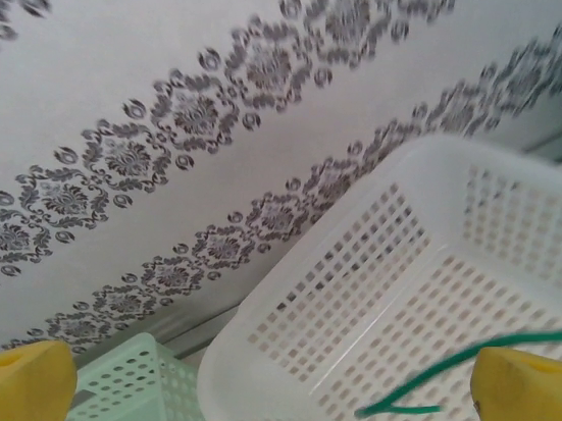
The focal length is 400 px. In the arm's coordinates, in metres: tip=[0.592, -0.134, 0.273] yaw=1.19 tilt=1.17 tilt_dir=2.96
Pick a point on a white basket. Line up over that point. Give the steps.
White basket: at (379, 276)
Going straight down, the gripper lands: below the picture
Error right in the picture ≈ -0.004 m
Error up in the picture ≈ 0.139 m
Picture right, in the arm's axes = (cos(yaw), sin(yaw)) = (cos(1.19), sin(1.19)) = (0.372, 0.928)
Picture up, in the arm's axes = (-sin(yaw), cos(yaw)) = (-0.928, 0.372)
Move = error right × picture right + error up × picture up = -0.004 × (0.372, 0.928) + 0.139 × (-0.928, 0.372) = (-0.130, 0.048) m
Target = tip + move = (0.592, -0.134) + (-0.130, 0.048) = (0.462, -0.086) m
Distance to move = √((-0.130)² + 0.048²) = 0.139 m
Already lined up (within 0.02 m)? 0.139 ≥ 0.02, so no
